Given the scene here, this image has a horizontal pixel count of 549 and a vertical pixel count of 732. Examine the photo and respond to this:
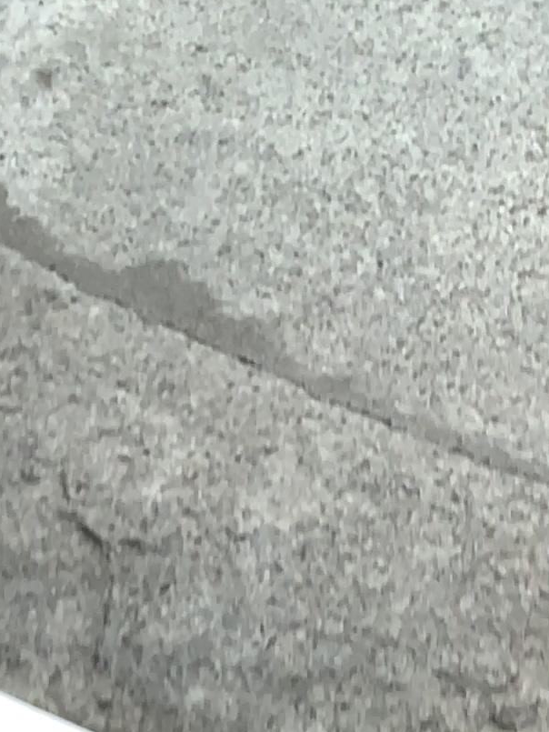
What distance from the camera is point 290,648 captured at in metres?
1.51

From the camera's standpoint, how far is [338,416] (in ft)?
5.75

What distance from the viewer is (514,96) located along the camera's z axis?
2236 mm

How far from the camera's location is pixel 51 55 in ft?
7.43

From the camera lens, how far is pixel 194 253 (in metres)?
1.96

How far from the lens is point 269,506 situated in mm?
1644

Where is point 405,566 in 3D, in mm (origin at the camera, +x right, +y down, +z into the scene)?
(143, 219, 1599)

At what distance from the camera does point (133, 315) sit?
187cm

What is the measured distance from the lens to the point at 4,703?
4.68ft

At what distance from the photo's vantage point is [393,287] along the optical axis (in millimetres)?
1927
